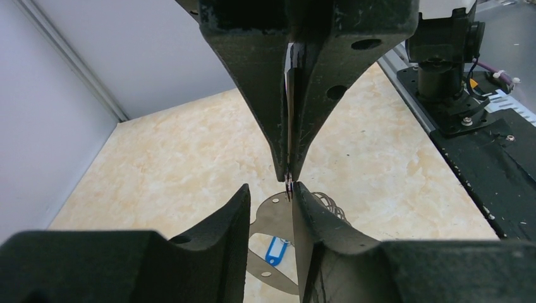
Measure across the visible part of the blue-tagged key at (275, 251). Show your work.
Real size ≈ 3.4 cm
Opposite edges: (270, 264), (281, 239)
Size in pixels = √((281 − 270)² + (264 − 239)²) = 27 px
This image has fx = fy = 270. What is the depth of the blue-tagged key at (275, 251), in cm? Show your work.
Depth = focal length × real size / size in pixels = 270 × 3.4 / 27 = 34.0 cm
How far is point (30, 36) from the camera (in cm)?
61.8
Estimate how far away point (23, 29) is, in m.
0.608
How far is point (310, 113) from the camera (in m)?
0.111
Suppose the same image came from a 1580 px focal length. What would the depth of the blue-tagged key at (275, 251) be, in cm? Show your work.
Depth = focal length × real size / size in pixels = 1580 × 3.4 / 27 = 199.0 cm
